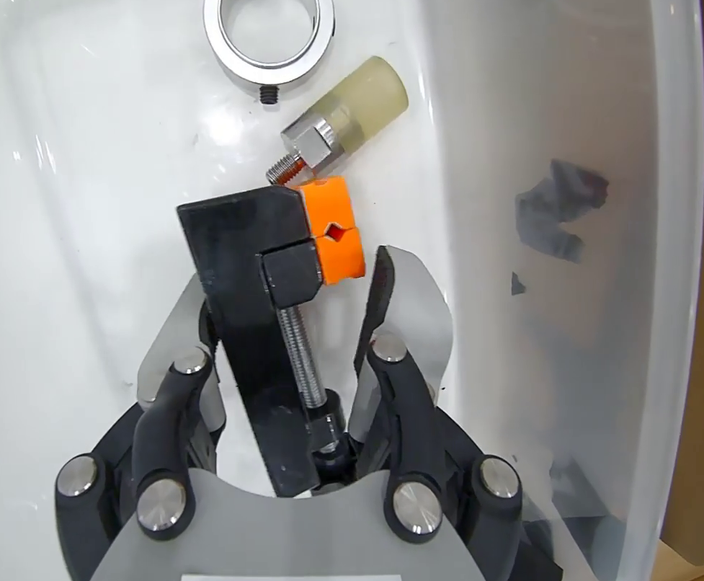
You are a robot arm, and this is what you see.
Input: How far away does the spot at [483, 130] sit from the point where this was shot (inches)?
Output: 5.0 in
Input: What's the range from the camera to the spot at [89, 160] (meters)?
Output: 0.129 m
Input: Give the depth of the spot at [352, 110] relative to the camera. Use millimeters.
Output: 130 mm
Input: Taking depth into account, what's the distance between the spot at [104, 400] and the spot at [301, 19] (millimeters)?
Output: 189 mm
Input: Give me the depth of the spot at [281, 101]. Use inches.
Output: 5.3 in
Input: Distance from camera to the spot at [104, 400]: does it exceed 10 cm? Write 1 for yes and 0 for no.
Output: 1
